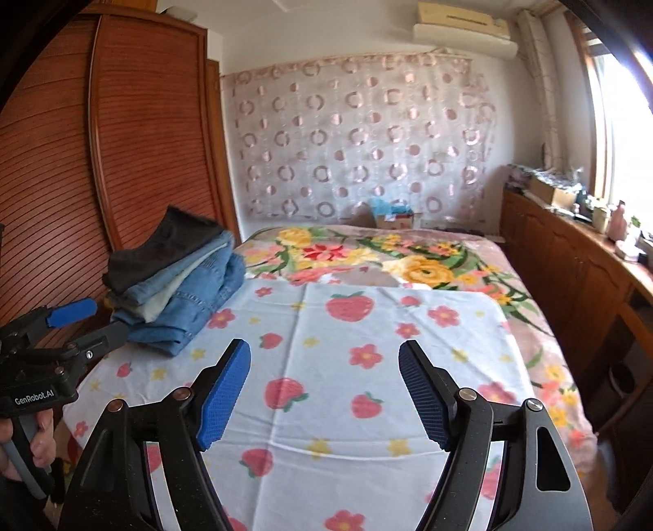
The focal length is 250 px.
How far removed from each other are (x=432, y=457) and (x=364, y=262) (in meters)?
0.998

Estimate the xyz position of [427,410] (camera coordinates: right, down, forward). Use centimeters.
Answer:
(3.8, 4.9, 7.9)

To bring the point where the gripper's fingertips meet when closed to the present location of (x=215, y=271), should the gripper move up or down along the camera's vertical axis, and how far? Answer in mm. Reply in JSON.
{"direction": "up", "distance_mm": 52}

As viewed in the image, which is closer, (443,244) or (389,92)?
(443,244)

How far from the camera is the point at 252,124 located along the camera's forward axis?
1.926 m

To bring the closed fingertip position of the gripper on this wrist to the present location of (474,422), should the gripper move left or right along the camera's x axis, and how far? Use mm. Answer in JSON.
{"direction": "right", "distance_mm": 44}

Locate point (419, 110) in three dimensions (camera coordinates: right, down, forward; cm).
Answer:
(75.1, -133.0, 156.9)

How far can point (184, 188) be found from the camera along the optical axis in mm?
1075

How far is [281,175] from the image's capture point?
212.9cm

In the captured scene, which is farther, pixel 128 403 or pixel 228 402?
pixel 128 403

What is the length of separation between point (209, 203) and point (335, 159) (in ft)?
3.781

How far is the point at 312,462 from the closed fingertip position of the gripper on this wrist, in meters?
0.185

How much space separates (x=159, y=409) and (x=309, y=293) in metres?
0.441

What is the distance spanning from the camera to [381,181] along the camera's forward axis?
6.436 ft

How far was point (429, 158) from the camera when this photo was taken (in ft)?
5.745

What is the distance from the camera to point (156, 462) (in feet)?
0.634

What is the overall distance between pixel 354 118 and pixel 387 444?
6.963 ft

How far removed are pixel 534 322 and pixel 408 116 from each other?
1729 mm

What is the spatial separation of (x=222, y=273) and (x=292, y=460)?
0.370 m

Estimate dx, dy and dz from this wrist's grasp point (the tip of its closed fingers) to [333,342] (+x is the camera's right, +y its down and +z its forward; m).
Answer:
(0.013, 0.061, 0.253)

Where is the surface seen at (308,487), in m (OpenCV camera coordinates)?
(-0.016, 0.213, 0.194)

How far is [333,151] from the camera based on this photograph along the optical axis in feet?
6.316

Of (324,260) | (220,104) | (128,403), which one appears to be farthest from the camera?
(220,104)

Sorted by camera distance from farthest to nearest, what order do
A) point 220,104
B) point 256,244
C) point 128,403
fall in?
point 220,104, point 256,244, point 128,403

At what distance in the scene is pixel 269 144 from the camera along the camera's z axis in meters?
2.004

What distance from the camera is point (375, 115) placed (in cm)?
168.9

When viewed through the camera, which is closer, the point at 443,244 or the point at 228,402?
the point at 228,402
